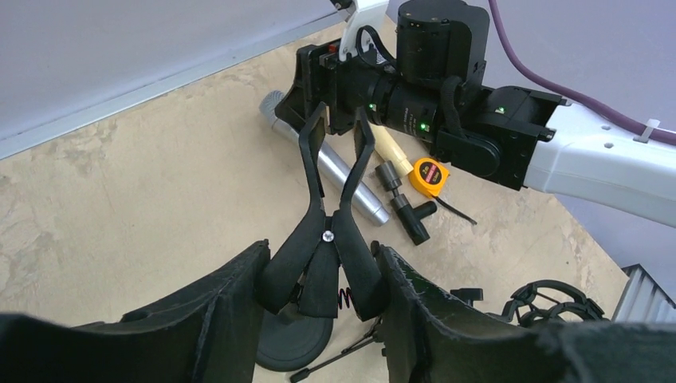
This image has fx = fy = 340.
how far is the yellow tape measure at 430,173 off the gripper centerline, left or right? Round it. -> Right by 6 inches
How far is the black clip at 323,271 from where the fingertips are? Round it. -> 1 inch
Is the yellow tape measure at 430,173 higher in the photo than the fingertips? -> Yes
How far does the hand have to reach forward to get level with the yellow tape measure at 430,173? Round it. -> 12 inches
